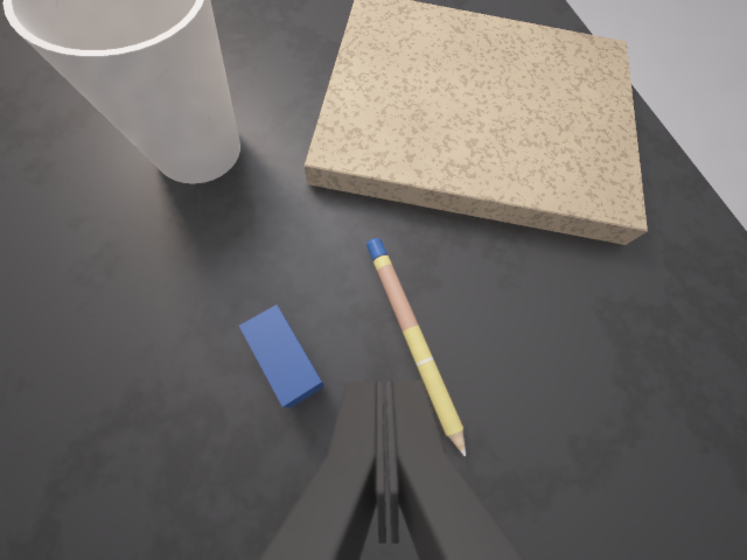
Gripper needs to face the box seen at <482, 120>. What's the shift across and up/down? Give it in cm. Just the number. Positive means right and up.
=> [6.8, 8.9]
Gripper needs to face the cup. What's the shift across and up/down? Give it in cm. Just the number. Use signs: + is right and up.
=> [-10.1, 9.8]
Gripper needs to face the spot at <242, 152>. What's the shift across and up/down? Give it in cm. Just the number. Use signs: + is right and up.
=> [-9.4, 6.9]
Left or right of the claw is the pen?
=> right
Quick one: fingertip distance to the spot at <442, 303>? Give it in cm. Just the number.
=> 12.1
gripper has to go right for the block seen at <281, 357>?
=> No.
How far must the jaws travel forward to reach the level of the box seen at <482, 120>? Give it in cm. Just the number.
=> 17.9
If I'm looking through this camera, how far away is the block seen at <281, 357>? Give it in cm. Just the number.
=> 17.6
